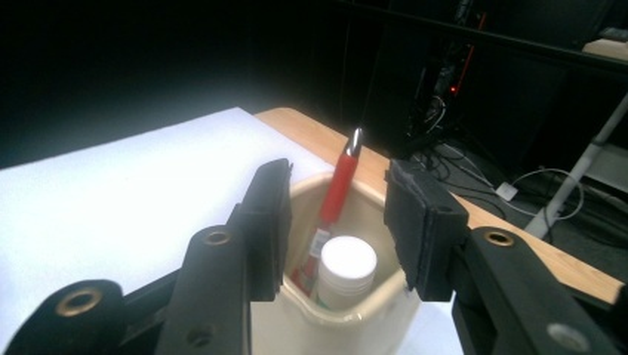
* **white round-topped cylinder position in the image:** (348,268)
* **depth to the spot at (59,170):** 348 millimeters
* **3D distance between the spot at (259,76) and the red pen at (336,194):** 1160 millimeters
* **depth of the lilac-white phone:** Not in the image
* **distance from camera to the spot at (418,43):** 1347 millimeters
